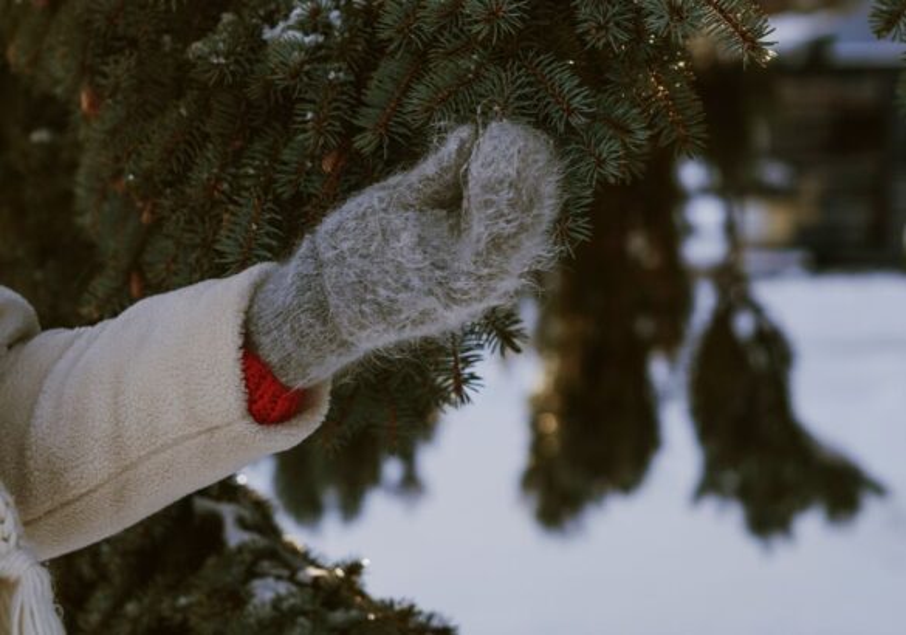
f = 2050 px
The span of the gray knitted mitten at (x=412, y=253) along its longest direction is 0.2 m.
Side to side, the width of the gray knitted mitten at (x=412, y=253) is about 0.1 m.
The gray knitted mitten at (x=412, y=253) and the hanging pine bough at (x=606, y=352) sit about 1.8 m from each other.
